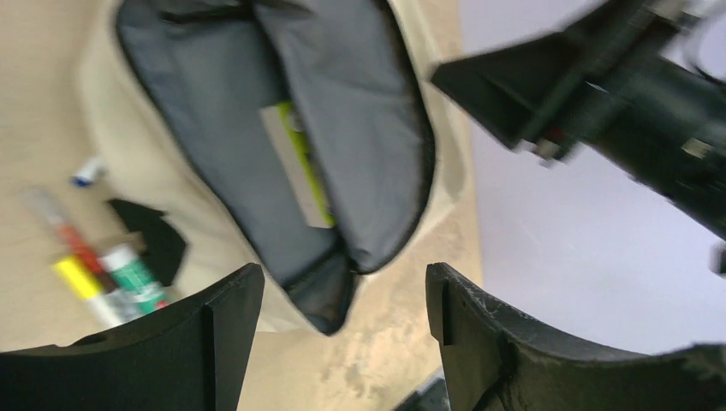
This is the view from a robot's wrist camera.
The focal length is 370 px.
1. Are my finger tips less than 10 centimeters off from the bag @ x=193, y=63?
No.
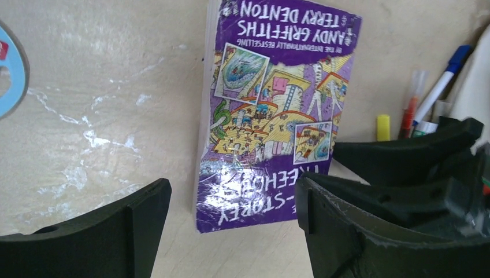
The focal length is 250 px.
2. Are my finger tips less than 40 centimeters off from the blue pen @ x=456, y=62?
Yes.
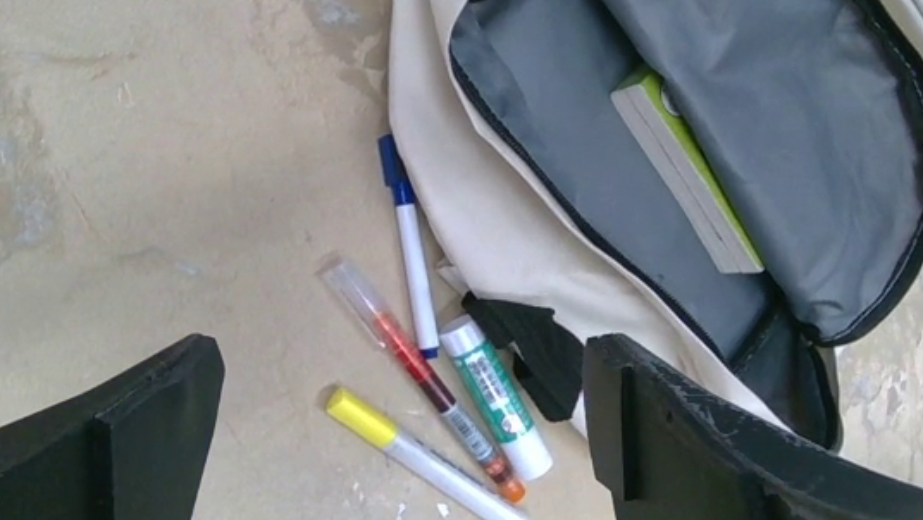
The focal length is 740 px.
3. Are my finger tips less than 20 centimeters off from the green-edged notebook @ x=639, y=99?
No.
